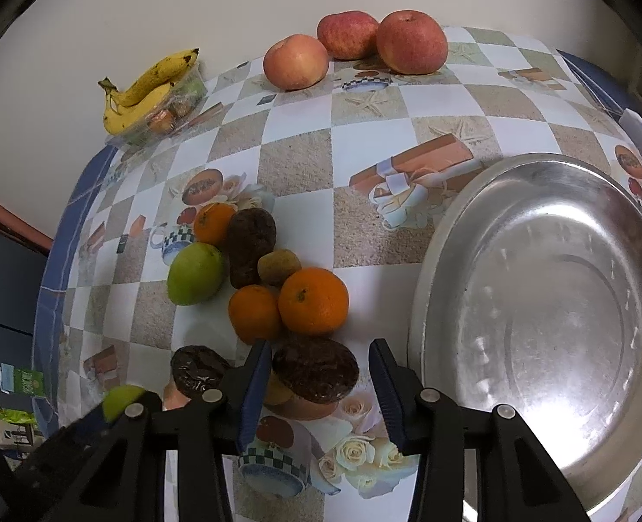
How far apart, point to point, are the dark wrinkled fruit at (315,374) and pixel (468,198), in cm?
roughly 11.9 centimetres
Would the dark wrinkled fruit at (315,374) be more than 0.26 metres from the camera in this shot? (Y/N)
N
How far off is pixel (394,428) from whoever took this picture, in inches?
I'd say 2.8 inches.
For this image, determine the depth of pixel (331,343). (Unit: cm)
Estimated at 12.8 centimetres.
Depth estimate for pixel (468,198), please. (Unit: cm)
12.4 centimetres.
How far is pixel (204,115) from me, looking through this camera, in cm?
Its depth is about 30.4 centimetres.
